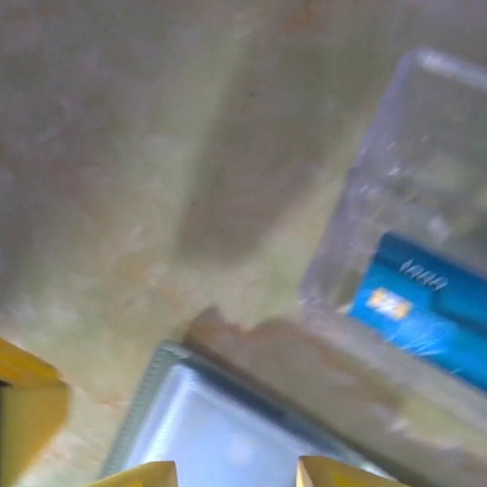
Looking down the gripper's axis, the fingertips are behind the holder at (214, 428) by 8 cm.
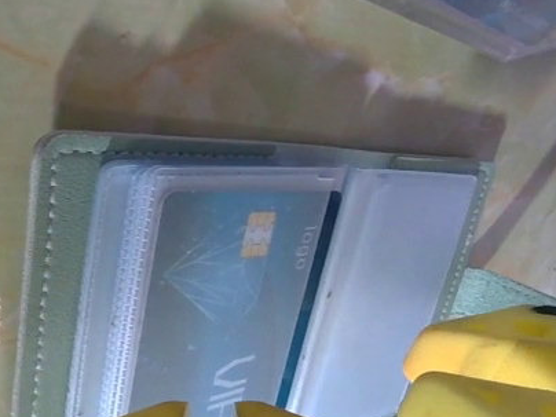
Looking down the gripper's axis, the fingertips are behind the blue card at (205, 308) by 3 cm.
